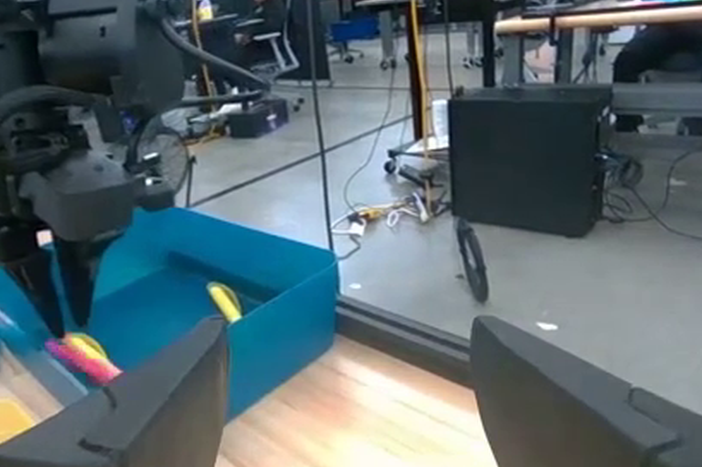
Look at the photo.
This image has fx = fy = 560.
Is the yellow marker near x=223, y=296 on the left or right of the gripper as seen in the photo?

Left.

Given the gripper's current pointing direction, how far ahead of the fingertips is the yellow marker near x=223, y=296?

Around 327 mm.

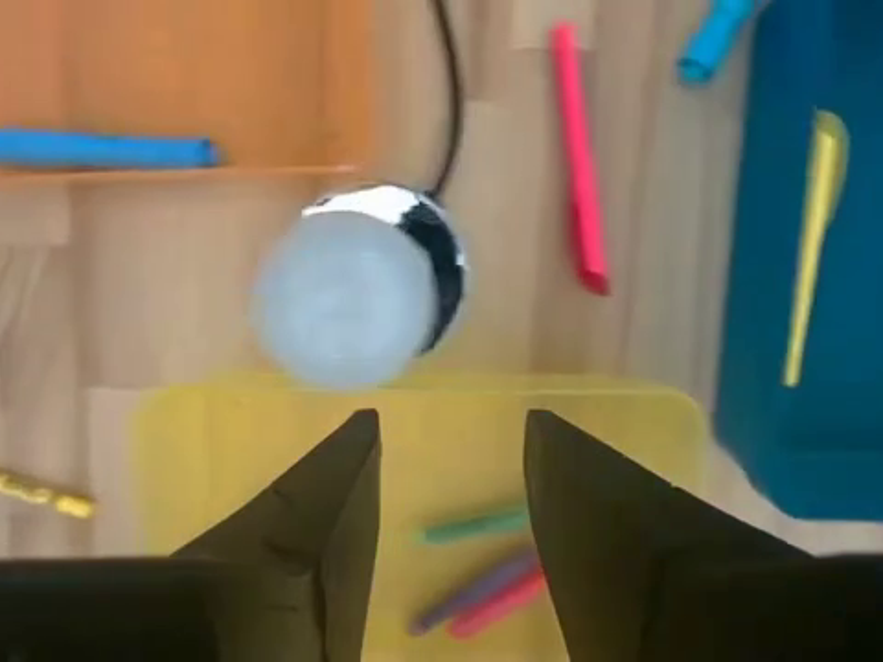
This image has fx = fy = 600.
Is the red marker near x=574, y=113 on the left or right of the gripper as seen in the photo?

Right.

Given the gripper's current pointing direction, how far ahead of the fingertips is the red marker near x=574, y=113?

Around 226 mm.

